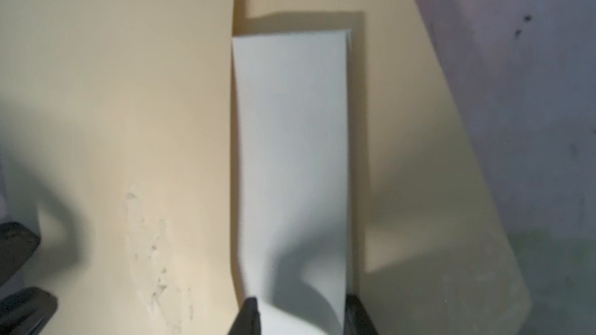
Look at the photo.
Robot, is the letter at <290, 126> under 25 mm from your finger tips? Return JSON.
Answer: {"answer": false}
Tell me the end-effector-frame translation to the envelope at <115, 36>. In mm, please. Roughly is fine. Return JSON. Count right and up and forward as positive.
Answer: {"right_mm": -52, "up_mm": 62, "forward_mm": 40}
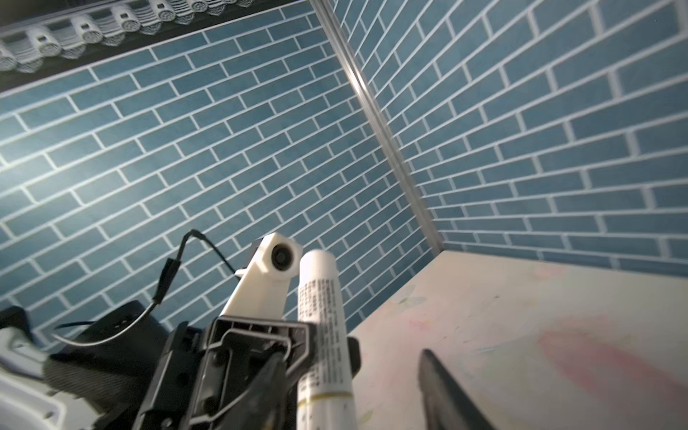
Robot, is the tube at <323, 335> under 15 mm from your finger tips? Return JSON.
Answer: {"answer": false}
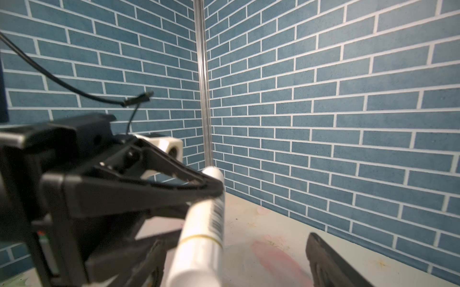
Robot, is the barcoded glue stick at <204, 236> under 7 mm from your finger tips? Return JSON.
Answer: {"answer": false}
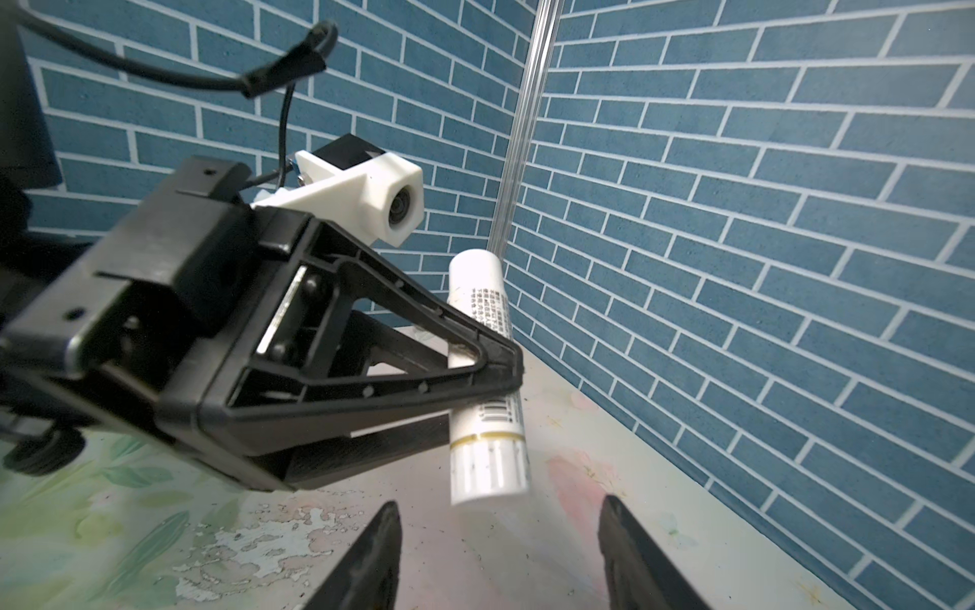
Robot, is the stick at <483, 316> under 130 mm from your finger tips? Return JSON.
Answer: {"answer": true}
